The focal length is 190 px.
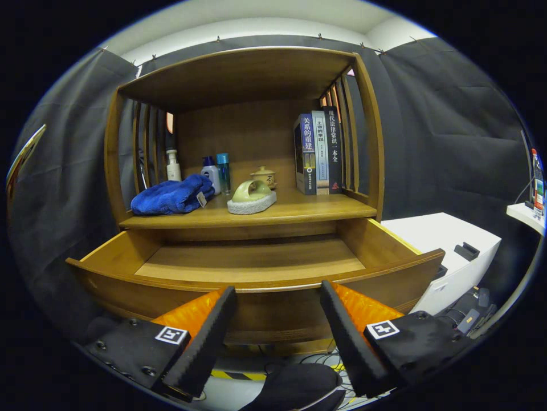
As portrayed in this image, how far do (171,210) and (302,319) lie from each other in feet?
1.172

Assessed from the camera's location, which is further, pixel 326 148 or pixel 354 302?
pixel 326 148

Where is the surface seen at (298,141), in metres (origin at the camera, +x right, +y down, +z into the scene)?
(0.073, -0.218, 0.520)

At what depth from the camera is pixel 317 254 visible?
39.6 cm

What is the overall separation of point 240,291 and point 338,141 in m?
0.466

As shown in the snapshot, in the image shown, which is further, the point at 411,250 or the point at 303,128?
the point at 303,128

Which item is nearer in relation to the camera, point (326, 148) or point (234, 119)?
point (326, 148)

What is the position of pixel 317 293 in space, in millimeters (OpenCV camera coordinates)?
(35, 80, 130)

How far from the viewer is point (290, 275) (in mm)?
332

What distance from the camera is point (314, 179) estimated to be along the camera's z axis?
1.577 feet

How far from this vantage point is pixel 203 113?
0.598m

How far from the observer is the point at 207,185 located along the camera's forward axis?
18.91 inches

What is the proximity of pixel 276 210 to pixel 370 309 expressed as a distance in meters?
0.288

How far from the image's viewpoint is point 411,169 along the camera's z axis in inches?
35.99

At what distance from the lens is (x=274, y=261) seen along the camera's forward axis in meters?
0.387

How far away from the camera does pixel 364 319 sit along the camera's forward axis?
0.246 feet

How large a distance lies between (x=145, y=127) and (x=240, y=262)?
503mm
